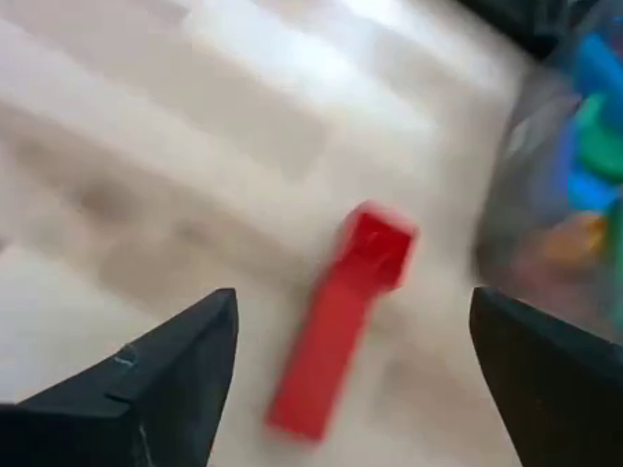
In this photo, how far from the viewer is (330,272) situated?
0.690ft

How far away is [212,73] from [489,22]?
20.0 cm

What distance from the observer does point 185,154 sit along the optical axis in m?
0.220

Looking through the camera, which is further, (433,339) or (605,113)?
(605,113)

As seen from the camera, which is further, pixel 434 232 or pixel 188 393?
pixel 434 232

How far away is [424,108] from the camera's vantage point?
0.272 meters

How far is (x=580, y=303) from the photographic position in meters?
0.214

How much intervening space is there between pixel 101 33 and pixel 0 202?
9.6 cm

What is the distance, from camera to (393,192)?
24.8cm

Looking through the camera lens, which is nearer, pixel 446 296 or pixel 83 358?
pixel 83 358

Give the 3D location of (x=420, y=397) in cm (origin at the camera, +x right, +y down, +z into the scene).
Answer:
(5.4, 8.0, 21.9)

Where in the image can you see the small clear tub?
(614, 169)

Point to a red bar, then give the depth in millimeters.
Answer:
(339,321), 203 millimeters

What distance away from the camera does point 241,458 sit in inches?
7.42

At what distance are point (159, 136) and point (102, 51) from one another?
2.03 inches

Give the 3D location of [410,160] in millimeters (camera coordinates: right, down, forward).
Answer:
(57, -42, 258)

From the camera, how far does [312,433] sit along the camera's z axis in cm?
18.7

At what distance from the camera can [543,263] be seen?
0.214 metres

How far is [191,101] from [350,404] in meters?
0.167
